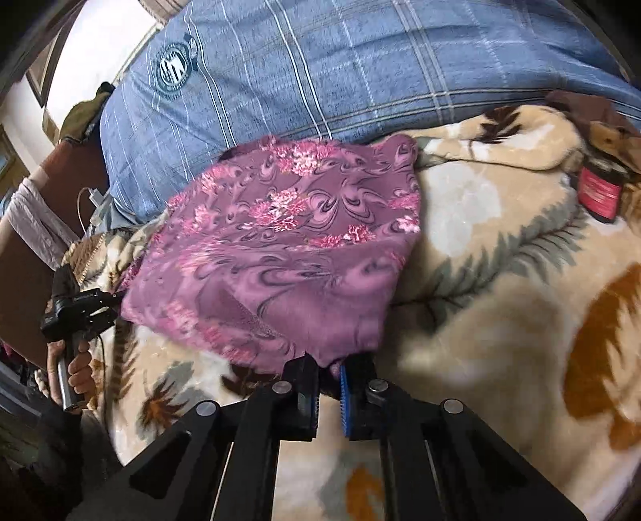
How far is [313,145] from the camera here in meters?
0.245

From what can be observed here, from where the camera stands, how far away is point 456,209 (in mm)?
173

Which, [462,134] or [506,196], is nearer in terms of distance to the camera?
[506,196]

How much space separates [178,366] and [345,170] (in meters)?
0.256

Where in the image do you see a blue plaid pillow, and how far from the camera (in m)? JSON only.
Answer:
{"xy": [321, 68], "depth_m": 0.227}

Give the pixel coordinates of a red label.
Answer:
[599,190]

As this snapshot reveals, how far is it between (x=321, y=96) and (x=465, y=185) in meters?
0.204

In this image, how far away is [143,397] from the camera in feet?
0.682

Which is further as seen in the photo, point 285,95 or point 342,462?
point 285,95

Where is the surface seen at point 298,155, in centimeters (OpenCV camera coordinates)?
(-2.9, -13.0, 24.6)

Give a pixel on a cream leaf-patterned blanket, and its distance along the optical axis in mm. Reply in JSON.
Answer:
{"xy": [501, 281], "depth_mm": 116}

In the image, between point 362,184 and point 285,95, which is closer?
point 362,184

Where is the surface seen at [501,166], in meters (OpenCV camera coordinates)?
(0.165, -0.101, 0.170)

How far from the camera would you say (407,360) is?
0.122 meters

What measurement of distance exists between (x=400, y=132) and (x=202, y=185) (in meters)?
0.265

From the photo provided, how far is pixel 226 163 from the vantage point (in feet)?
0.953

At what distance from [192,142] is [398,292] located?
433mm

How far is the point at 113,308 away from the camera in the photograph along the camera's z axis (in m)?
0.270

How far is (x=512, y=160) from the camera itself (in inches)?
6.40

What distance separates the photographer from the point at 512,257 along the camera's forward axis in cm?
12.5
